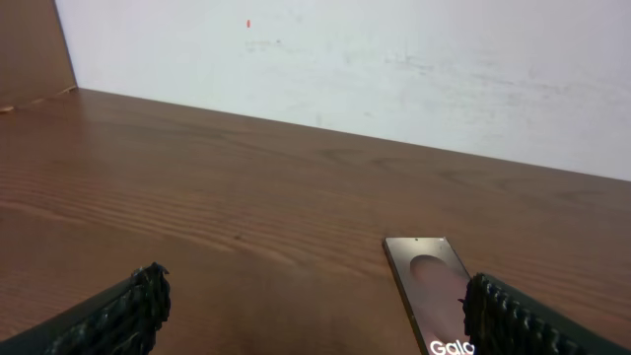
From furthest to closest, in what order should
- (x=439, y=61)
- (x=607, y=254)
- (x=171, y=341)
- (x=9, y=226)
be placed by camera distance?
(x=439, y=61), (x=607, y=254), (x=9, y=226), (x=171, y=341)

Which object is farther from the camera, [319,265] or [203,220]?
[203,220]

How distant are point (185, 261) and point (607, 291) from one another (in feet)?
1.447

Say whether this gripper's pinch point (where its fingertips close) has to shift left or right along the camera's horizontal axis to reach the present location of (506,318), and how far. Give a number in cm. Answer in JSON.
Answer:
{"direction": "right", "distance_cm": 4.9}

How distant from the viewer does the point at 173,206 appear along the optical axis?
377mm

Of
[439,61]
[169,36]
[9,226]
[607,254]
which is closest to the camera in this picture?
[9,226]

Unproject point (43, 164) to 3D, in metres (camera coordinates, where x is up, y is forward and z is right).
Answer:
(0.018, 0.418, -0.362)

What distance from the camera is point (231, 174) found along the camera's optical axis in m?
0.450

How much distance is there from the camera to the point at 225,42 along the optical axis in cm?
57.3

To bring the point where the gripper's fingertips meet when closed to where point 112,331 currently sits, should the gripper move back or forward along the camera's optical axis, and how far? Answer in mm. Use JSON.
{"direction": "back", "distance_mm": 20}

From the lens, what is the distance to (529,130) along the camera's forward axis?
1.888 feet

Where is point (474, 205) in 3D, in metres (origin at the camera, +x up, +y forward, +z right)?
(-0.039, 0.450, 0.221)

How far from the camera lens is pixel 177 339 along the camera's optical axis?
0.808ft

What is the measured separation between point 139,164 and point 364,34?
15.94 inches

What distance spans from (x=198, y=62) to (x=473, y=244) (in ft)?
1.804

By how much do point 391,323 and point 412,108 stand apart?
1.354ft

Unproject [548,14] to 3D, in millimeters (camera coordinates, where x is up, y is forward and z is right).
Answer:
(250, 484, 353)

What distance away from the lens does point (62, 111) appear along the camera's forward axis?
0.553 meters

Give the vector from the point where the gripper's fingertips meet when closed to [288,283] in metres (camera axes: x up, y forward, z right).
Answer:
(-0.066, 0.208, -0.027)

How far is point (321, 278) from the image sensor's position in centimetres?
31.2

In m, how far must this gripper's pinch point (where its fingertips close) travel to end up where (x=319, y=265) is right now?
0.238

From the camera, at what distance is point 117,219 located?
348 millimetres

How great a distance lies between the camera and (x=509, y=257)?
367 mm

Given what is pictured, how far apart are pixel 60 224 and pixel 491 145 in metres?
0.662

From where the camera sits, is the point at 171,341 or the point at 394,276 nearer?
the point at 171,341

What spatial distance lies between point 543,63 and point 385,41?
10.21 inches
